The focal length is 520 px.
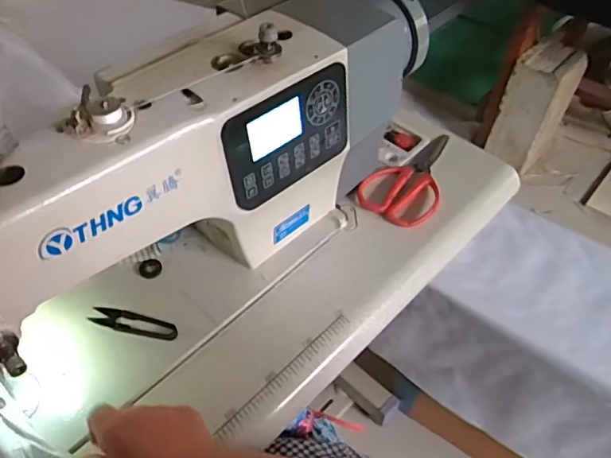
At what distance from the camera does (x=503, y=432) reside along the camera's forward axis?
0.99 m

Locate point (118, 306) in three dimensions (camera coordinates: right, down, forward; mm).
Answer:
(-203, 84, 565)

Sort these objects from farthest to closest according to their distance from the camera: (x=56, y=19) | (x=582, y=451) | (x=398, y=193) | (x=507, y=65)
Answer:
(x=56, y=19) > (x=507, y=65) > (x=582, y=451) > (x=398, y=193)

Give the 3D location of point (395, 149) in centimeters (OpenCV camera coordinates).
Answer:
(12.9, -11.4, 74.4)

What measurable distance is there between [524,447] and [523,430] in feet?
0.17

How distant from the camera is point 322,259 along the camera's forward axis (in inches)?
24.56

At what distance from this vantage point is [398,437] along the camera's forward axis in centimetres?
120.3

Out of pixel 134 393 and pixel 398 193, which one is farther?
pixel 398 193

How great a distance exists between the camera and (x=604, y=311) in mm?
827

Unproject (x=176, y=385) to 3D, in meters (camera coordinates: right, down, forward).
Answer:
(-0.128, 0.155, 0.517)

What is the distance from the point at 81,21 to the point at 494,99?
1.80 m

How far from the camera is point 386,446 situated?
46.95 inches

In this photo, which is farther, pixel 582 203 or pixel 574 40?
pixel 574 40

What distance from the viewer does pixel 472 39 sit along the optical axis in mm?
1775

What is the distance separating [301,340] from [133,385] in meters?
0.17

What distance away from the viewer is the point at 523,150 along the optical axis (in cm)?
172.0

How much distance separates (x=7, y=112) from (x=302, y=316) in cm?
101.6

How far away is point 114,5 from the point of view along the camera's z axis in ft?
7.54

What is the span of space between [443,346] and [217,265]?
0.52 meters

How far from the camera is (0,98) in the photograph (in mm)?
1242

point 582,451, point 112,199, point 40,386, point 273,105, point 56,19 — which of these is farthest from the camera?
point 56,19

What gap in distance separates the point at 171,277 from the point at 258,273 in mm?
98

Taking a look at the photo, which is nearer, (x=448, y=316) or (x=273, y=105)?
(x=273, y=105)
